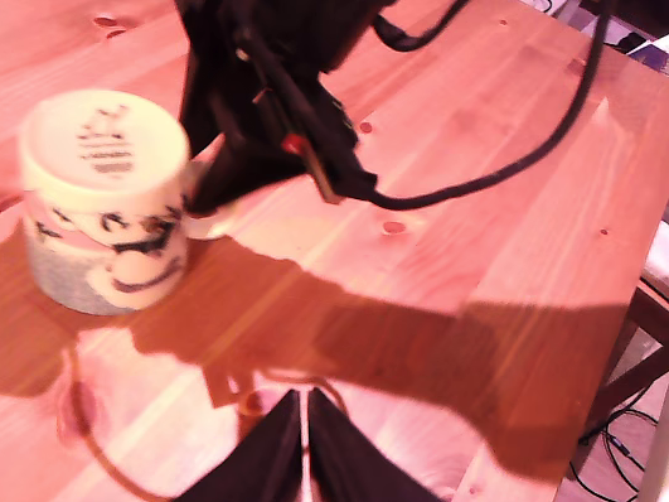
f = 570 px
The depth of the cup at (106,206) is 24.1 cm.
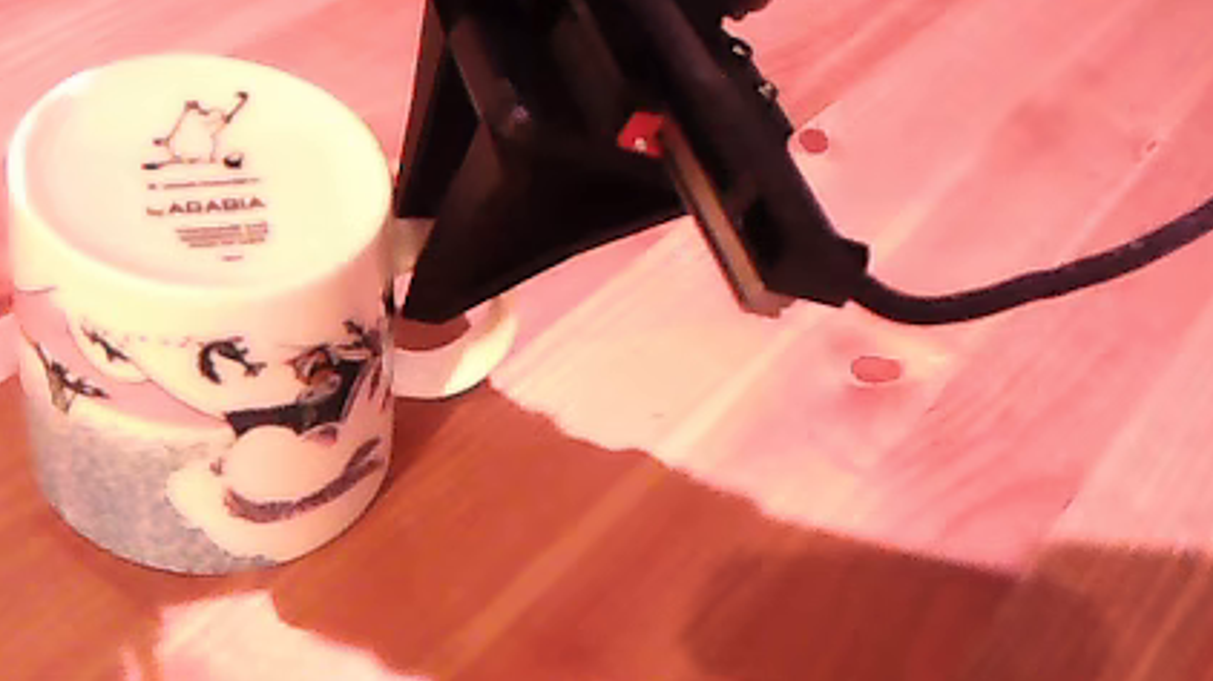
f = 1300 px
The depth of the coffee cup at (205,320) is 24.0 cm.
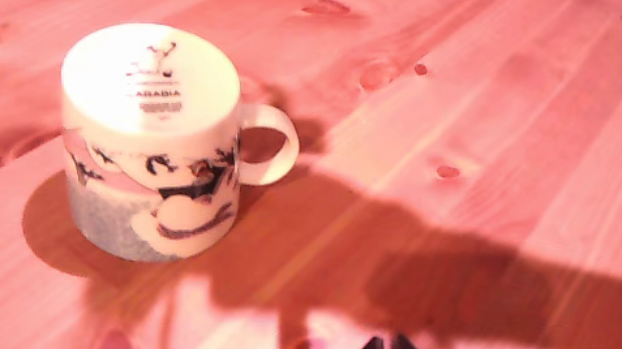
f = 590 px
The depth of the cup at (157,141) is 23.8 cm.
